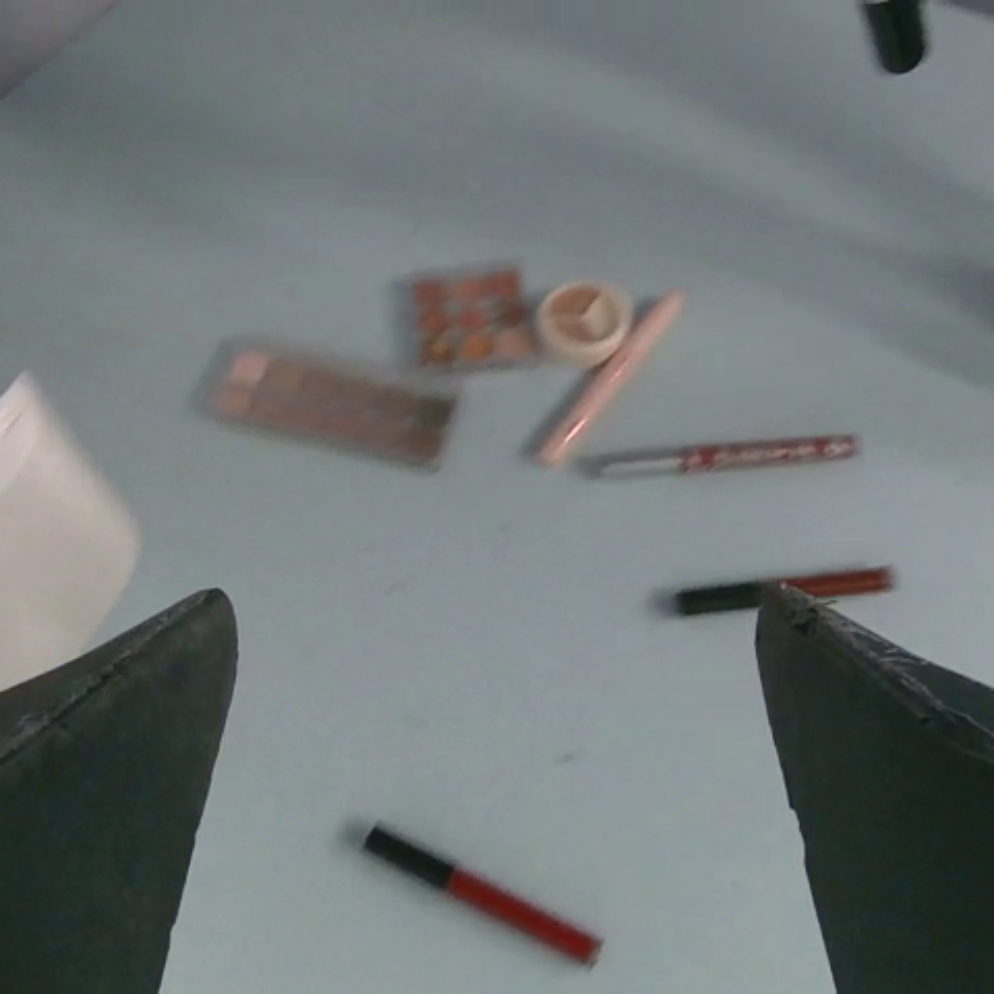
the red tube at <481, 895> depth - 359 mm.
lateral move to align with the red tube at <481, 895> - Left: 7 mm.
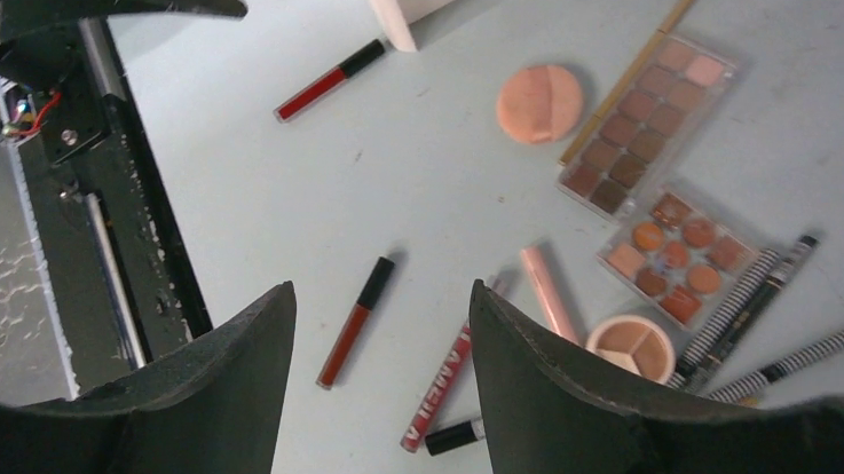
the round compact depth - 303 mm.
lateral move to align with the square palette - Right: 187 mm.
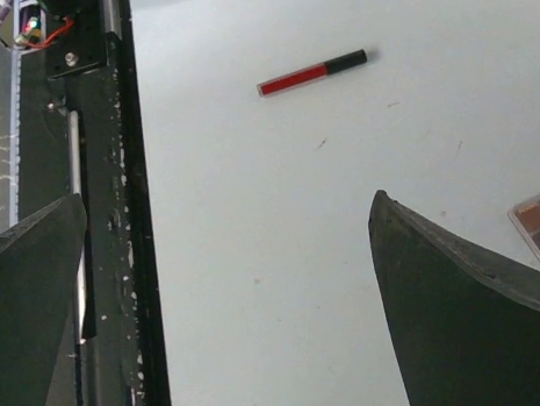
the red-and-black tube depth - 468 mm.
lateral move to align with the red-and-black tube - Right: 77 mm.
